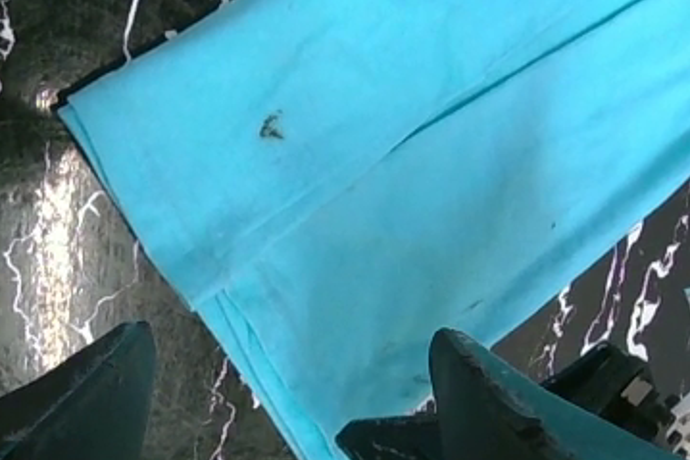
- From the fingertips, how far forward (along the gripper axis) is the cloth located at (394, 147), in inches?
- approx. 6.3in
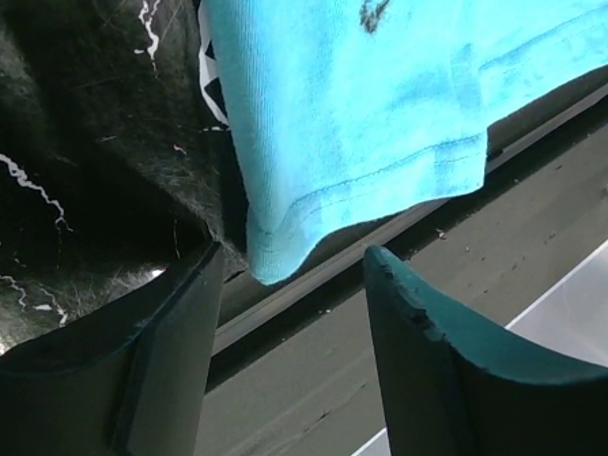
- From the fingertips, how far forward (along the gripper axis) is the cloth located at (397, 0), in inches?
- approx. 1.9in
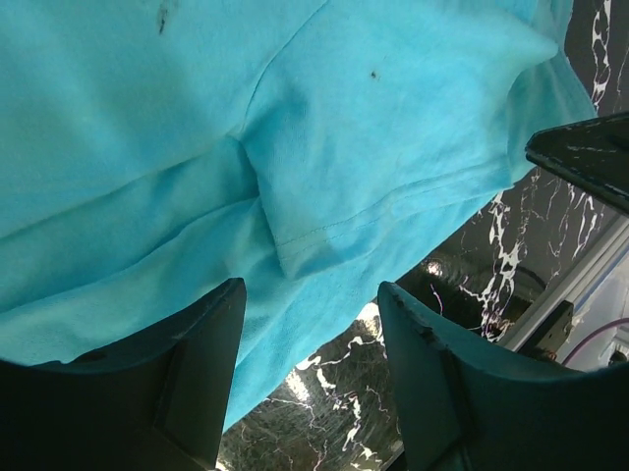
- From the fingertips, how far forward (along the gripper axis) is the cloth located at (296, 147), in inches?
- approx. 1.4in
